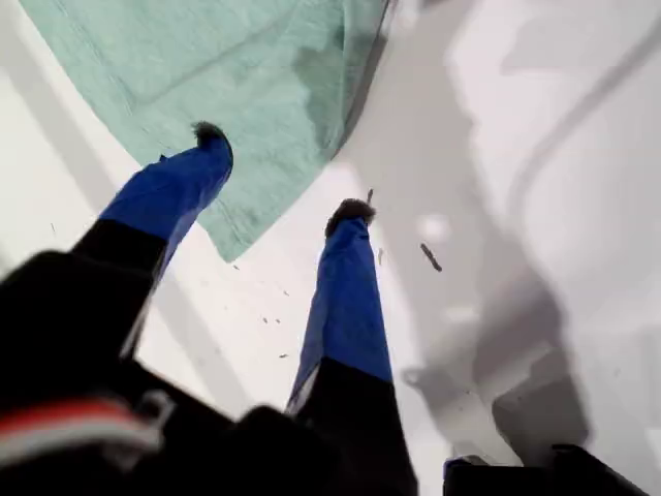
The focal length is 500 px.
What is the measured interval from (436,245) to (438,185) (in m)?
0.028

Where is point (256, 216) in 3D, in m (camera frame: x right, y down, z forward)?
(-0.037, -0.017, 0.263)

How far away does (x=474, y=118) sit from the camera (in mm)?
199

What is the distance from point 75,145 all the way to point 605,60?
27.1 centimetres

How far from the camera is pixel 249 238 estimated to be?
10.70 inches

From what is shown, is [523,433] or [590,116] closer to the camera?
[590,116]

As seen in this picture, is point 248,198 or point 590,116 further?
point 248,198

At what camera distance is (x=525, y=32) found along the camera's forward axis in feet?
0.591

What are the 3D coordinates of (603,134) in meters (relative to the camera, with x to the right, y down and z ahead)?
(0.099, -0.041, 0.184)

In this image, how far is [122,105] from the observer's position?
276mm

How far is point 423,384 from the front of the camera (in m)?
0.266

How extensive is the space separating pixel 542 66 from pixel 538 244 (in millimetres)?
70

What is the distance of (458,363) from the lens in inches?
9.90

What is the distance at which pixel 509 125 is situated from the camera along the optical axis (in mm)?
195

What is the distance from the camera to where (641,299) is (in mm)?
204

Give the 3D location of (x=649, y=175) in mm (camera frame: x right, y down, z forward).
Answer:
(116, -26, 184)

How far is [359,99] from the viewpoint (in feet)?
0.701

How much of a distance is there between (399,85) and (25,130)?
0.237 meters

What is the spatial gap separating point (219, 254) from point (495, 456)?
7.23 inches

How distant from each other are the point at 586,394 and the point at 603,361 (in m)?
0.020
